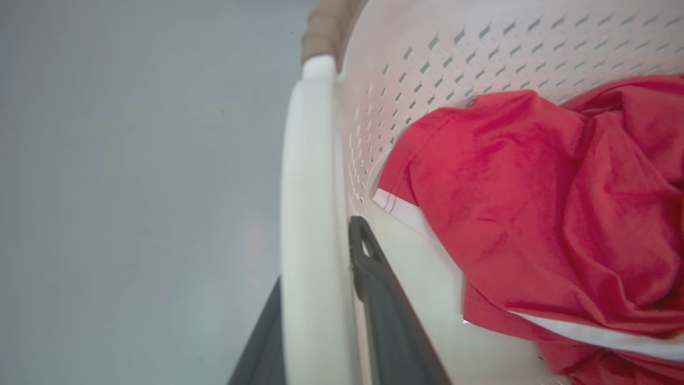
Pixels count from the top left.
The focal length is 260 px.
From the camera's point of view, is the spot at pixel <92, 287> more than 5 inches away? Answer: Yes
What's the distance to the spot at pixel <96, 324> from the camera position? Answer: 7.6 inches
Tell me how far into the scene the spot at pixel <544, 245> sits, measured from the camera. Answer: 6.3 inches
Can you tell how far the spot at pixel <163, 256> is from the camera? Answer: 7.8 inches
Judging from the image, how far is the spot at pixel <96, 324> from the spot at pixel <544, 245>? Answer: 12.9 inches
what depth is the spot at pixel <167, 15> at Answer: 8.8 inches
What depth would a depth sensor at the camera report for the spot at pixel <201, 183>? Answer: 8.1 inches
